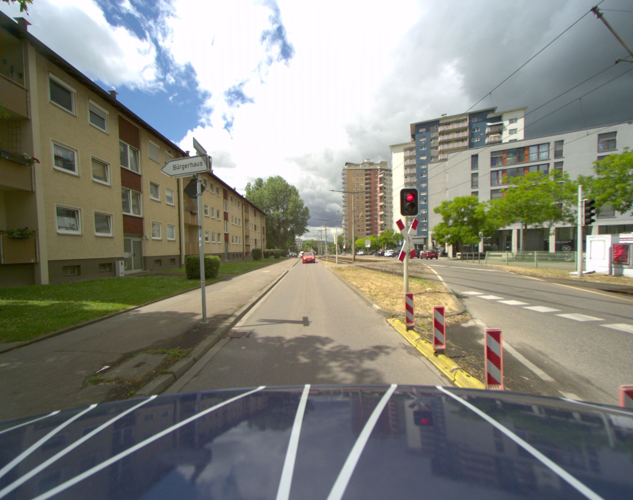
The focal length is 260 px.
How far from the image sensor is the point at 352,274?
54.4 feet

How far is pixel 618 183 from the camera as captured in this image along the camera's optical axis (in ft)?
46.9

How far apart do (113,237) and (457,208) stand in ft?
107

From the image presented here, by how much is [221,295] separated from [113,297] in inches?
134

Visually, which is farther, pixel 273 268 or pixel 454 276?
pixel 273 268

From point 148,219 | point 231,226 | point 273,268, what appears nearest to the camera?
point 148,219

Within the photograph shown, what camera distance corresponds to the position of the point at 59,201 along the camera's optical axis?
423 inches

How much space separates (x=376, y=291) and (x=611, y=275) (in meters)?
11.5

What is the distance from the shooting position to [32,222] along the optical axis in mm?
9544

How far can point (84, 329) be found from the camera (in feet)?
16.8

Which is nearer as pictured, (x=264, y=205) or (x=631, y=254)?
(x=631, y=254)

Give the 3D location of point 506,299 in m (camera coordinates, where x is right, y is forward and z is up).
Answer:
(5.86, 8.08, -1.54)

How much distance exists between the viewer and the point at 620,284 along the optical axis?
11.0 meters

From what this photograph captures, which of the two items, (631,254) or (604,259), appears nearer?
(631,254)

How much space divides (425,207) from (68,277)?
83.5m

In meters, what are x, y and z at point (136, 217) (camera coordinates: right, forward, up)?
(-11.37, 15.77, 2.06)

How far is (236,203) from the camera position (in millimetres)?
36575

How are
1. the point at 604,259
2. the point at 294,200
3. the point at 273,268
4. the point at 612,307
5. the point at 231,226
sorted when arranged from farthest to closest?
the point at 294,200
the point at 231,226
the point at 273,268
the point at 604,259
the point at 612,307

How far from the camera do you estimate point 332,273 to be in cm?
1771

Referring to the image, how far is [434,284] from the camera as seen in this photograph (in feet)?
38.5

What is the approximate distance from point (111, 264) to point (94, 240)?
1.66 metres

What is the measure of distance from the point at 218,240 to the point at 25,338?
25607 millimetres

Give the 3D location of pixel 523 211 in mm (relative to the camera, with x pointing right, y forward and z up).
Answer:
(17514, 22520, 3238)
